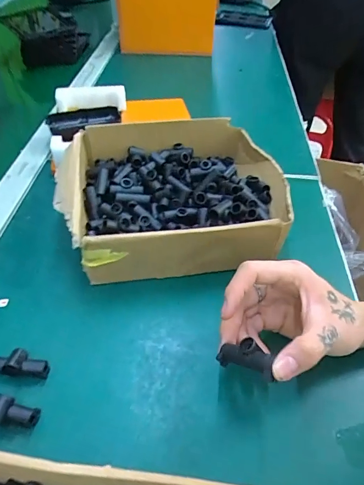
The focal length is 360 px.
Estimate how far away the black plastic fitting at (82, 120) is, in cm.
57.3
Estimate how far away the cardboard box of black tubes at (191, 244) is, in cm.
43.5
